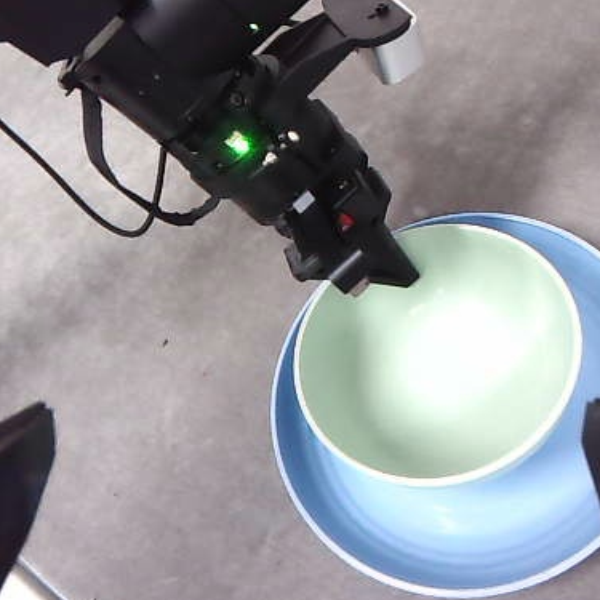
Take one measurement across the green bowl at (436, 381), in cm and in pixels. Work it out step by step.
Actual span ≈ 13.2 cm
Edges: (295, 356), (580, 356)
Span in pixels = 580 - 295 = 285 px
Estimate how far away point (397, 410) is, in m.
0.37
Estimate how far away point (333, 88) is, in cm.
54.1
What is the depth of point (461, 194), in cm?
44.7
